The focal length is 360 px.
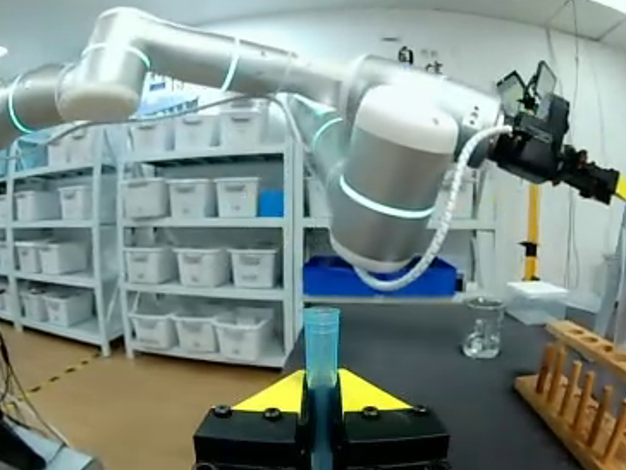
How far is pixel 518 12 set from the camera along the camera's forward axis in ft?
7.021

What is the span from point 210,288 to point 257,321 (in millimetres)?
346

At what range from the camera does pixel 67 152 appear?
223.6cm

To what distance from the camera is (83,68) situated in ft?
1.423

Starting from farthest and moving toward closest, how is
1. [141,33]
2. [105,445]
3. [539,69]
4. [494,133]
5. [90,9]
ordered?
[90,9] → [539,69] → [105,445] → [141,33] → [494,133]

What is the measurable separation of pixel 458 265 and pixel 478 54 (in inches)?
64.11

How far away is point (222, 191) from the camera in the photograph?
2.117m

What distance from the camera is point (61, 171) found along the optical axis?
2.281 metres

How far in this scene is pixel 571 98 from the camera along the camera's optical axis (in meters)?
2.223

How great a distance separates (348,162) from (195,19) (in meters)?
3.047

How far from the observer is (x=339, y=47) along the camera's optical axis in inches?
97.06

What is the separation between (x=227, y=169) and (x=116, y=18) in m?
2.099

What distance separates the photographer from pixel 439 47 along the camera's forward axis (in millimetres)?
2368

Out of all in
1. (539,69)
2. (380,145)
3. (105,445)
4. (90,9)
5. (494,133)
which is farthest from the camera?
(90,9)

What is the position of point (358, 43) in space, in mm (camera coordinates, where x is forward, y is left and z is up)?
(2445, -332, 1434)

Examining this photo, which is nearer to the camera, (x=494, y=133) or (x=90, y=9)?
(x=494, y=133)

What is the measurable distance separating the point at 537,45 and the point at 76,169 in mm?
3725

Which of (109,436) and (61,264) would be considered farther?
(61,264)

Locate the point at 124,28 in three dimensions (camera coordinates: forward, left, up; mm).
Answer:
(448, 298, 325)

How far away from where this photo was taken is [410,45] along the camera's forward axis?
2.396 m

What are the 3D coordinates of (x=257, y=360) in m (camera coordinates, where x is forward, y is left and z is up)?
(2.063, 0.337, -0.747)

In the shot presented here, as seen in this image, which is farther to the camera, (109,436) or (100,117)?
(109,436)

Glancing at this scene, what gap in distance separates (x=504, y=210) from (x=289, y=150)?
1.567 meters
